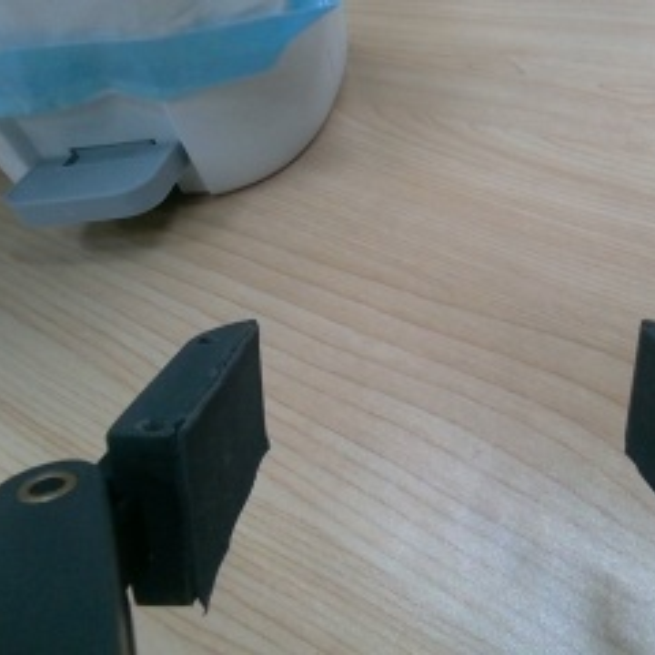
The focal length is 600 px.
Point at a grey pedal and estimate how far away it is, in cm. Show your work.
Location: (91, 178)
Opposite edges: (6, 195), (179, 172)
Apparent size = sqrt((179 - 6)**2 + (195 - 172)**2) = 175 px
True size ~ 7.0 cm
Depth = focal length * true size / apparent size = 600 * 7.0 / 175 = 24.0 cm
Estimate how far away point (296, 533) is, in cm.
15.3
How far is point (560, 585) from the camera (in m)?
0.134
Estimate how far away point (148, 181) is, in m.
0.224
